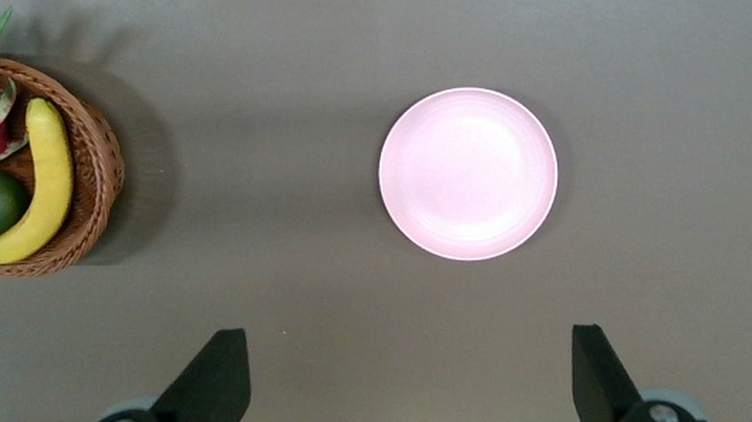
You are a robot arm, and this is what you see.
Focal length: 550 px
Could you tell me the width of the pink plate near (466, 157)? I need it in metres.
I'd estimate 0.194 m.
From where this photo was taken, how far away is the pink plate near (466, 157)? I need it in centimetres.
Depth: 61.4 cm.
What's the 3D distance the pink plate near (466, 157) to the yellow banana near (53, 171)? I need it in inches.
About 17.9 in, straight-line.
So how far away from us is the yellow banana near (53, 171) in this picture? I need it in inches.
Somewhere near 23.6 in.
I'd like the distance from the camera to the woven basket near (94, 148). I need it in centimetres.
It's about 57.3 cm away.
